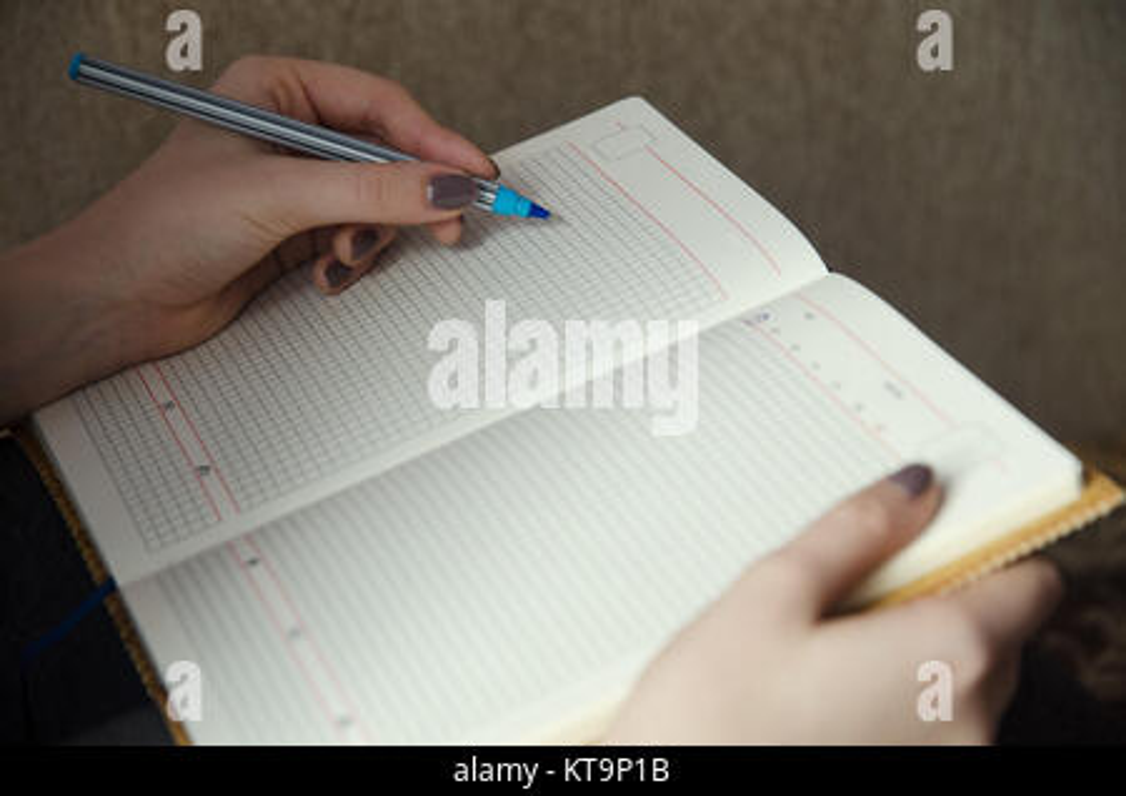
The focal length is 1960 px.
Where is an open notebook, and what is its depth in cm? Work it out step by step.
Location: (516, 506)
Opposite edges: (111, 559), (967, 371)
Span in the image = sqrt((967 - 111)^2 + (559 - 371)^2) = 876 px
Real span: about 21.6 cm
Distance = focal length * real span / span in the image = 1960 * 21.6 / 876 = 48.3 cm
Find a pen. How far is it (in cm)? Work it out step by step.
Location: (271, 128)
Opposite edges: (71, 63), (546, 214)
Span in the image = sqrt((546 - 71)^2 + (214 - 63)^2) = 498 px
Real span: about 13.9 cm
Distance = focal length * real span / span in the image = 1960 * 13.9 / 498 = 54.7 cm
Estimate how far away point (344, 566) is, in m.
0.473
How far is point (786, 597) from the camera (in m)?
0.437
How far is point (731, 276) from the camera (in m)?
0.525
